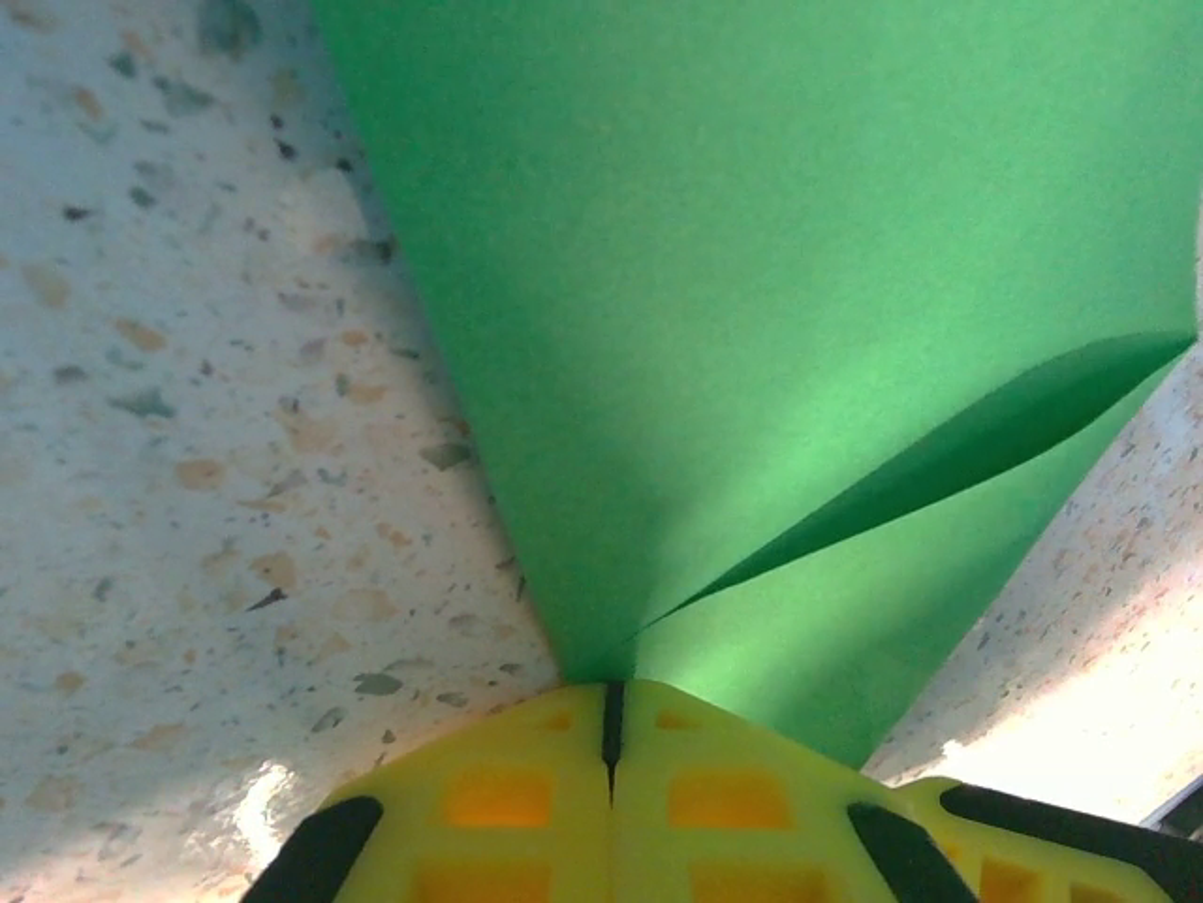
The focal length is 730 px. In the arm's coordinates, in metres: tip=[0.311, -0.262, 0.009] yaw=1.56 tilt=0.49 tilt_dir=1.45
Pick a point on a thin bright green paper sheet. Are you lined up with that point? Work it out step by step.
Thin bright green paper sheet: at (803, 286)
Where the gripper would land: (606, 712)
Gap right in the picture ≈ 0.021 m
Gap up in the picture ≈ 0.053 m
Picture right, in the arm's axes = (cos(yaw), sin(yaw)) = (cos(1.56), sin(1.56)) = (0.011, 1.000)
Picture up, in the arm's axes = (-sin(yaw), cos(yaw)) = (-1.000, 0.011)
Move = gap right * picture right + gap up * picture up = 0.021 * (0.011, 1.000) + 0.053 * (-1.000, 0.011) = (-0.053, 0.022) m
Target = tip + move = (0.311, -0.262) + (-0.053, 0.022) = (0.258, -0.240) m
Distance to move = sqrt((-0.053)^2 + 0.022^2) = 0.057 m
Lined up (within 0.02 m)? 0.057 >= 0.02, so no
